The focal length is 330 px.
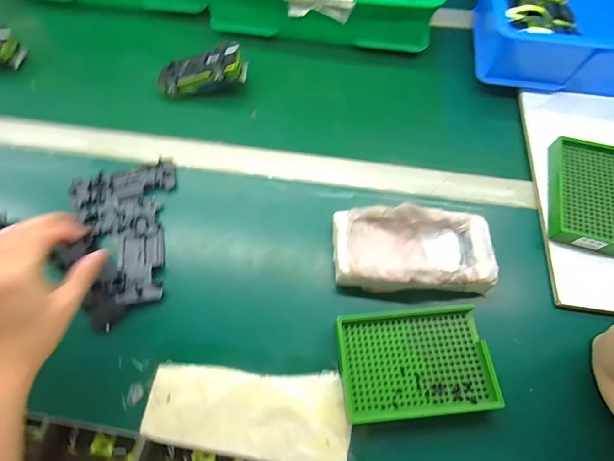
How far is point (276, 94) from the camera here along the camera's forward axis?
0.61 metres

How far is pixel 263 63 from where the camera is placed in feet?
1.90

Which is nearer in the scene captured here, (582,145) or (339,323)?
(339,323)

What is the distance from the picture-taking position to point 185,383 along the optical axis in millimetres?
319

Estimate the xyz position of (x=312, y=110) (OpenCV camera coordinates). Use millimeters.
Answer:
(10, -227, 614)

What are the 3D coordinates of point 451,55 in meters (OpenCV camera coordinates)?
(0.244, -0.295, 0.549)

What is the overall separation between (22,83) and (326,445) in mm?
711

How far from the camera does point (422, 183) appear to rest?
43.1 centimetres

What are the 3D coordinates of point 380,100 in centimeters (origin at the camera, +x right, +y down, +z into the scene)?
(12.9, -23.0, 57.5)

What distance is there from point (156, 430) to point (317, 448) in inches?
5.83

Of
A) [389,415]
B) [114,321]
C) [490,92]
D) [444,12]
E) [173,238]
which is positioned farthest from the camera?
[444,12]

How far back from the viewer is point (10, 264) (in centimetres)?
24.6

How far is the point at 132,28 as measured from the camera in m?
0.60

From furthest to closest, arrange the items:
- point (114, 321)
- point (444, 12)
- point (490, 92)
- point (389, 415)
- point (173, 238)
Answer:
point (444, 12)
point (490, 92)
point (173, 238)
point (114, 321)
point (389, 415)

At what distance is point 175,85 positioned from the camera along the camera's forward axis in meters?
0.47

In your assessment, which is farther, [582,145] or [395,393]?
[582,145]

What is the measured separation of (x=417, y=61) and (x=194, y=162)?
0.40 m

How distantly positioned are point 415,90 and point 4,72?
2.270ft

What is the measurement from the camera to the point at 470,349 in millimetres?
316

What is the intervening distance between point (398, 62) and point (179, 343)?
53.0cm

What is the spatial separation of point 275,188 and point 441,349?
0.862 feet

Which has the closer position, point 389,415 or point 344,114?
point 389,415

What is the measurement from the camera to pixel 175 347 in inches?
13.20
